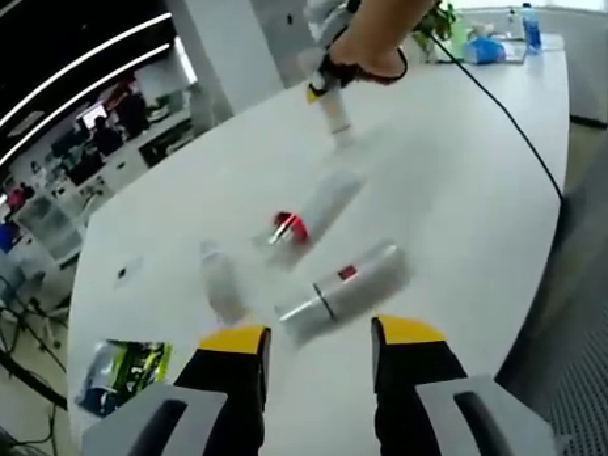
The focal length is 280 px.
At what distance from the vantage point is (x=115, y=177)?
74.57 inches

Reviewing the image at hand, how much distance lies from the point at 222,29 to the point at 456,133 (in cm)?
288.5

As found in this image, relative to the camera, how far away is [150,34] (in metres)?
3.635

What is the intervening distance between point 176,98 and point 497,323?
13.209ft

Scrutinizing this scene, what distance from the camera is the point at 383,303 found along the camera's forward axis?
0.753 ft

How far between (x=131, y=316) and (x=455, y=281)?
398mm

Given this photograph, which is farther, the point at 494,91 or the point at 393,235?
the point at 494,91

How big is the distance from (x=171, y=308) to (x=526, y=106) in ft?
2.247

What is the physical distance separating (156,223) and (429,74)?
861mm

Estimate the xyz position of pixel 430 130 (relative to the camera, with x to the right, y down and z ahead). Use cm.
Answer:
(22.2, -16.6, 42.8)

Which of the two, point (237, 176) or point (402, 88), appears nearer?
point (237, 176)

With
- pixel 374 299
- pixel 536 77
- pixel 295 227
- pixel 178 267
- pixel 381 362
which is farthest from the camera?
pixel 536 77

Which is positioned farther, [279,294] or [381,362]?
[279,294]

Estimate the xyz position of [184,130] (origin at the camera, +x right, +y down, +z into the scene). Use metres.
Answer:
(-1.142, -0.890, 2.334)

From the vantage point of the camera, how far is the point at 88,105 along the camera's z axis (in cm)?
356.2

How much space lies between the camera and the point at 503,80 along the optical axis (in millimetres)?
500

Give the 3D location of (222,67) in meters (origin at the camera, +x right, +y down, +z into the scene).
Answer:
(-0.867, -1.629, 2.438)

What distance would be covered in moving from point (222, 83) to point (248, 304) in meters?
2.827

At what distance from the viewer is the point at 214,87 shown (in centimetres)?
259.3

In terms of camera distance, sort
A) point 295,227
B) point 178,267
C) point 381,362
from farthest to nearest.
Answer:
point 178,267 → point 295,227 → point 381,362

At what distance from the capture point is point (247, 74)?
261.9 cm

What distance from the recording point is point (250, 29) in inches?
95.91

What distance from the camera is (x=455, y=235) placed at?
250 mm
